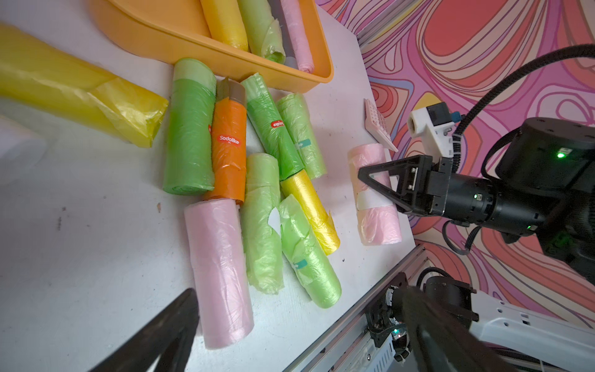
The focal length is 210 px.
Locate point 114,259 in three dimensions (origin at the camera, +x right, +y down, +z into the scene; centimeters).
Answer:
(-16.2, 6.4, 18.3)

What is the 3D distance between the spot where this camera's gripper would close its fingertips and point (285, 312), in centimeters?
22.5

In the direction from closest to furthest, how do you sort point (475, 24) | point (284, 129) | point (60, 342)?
1. point (60, 342)
2. point (284, 129)
3. point (475, 24)

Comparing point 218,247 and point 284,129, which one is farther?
point 284,129

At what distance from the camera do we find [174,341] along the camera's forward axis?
84 millimetres

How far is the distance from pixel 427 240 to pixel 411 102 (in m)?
0.429

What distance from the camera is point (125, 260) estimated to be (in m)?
0.188

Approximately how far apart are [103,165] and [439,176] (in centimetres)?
35.5

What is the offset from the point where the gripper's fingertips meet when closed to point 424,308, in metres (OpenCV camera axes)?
(0.046, -0.007, -0.019)

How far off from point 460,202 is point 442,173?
4.4 centimetres

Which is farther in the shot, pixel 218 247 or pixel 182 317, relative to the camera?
pixel 218 247

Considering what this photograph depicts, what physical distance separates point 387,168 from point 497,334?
0.319 metres

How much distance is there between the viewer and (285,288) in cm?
29.6

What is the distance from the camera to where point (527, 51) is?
49.9cm

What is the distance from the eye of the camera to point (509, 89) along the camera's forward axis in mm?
523

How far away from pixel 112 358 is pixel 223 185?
0.567 feet

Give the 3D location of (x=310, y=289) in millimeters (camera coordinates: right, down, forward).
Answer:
(17, 140, 291)

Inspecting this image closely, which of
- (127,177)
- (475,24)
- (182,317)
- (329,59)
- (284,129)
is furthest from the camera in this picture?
(475,24)

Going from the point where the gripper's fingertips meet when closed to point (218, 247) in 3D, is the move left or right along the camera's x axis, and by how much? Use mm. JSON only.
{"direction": "left", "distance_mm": 78}

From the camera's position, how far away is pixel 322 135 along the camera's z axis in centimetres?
44.6

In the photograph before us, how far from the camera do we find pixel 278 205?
0.264m

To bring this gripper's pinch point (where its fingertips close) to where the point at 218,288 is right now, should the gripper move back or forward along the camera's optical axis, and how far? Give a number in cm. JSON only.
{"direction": "forward", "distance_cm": 10.0}

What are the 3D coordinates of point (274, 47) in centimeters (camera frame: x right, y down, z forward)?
(-3.7, -19.5, 32.0)

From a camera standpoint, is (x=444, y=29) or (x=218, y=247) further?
(x=444, y=29)

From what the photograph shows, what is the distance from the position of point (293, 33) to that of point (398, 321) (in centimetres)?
56.9

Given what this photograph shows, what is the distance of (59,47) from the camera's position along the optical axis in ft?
0.631

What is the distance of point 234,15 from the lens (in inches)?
11.51
